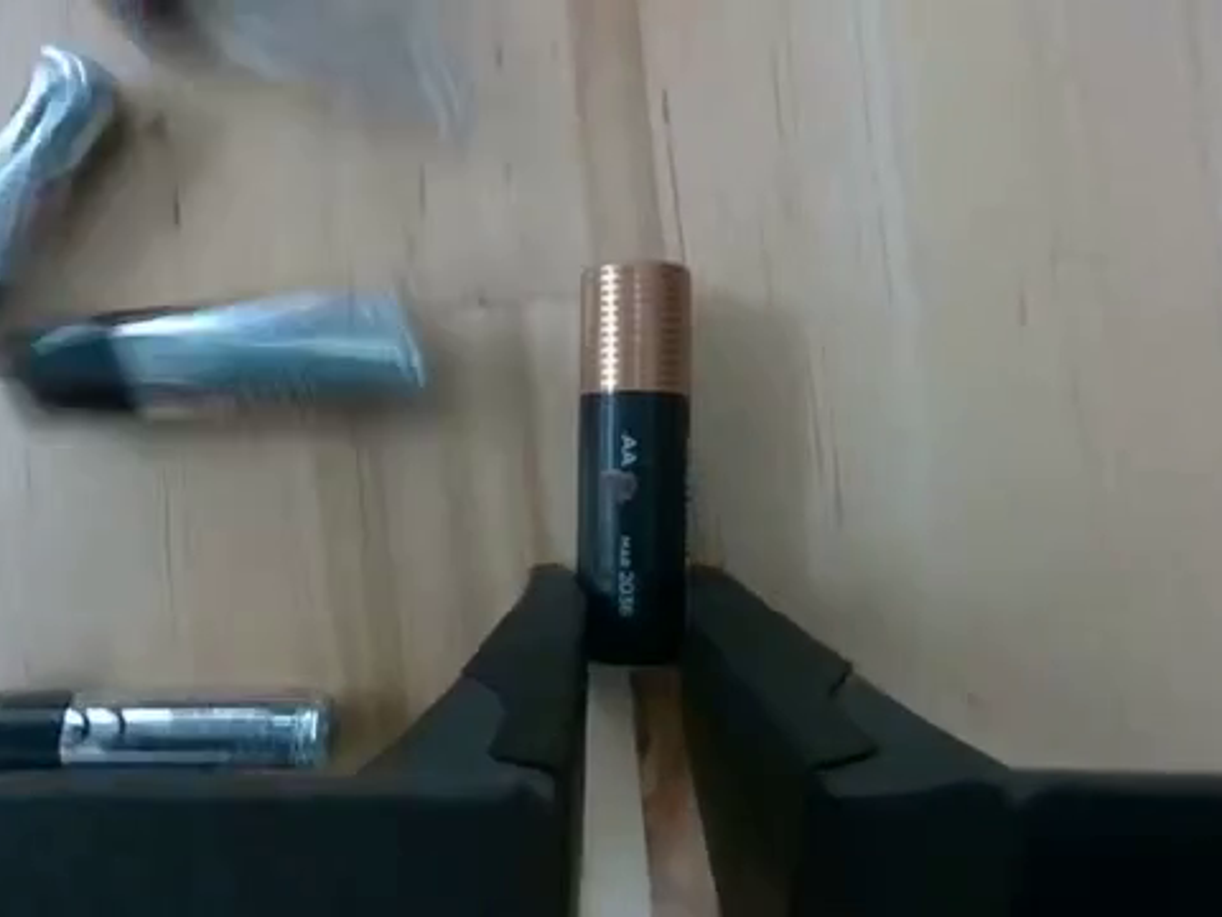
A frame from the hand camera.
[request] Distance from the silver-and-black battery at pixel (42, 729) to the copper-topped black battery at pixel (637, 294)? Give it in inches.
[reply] 3.5
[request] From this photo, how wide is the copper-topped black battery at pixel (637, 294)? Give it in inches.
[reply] 0.5
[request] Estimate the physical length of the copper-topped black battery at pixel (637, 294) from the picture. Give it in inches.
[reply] 1.8
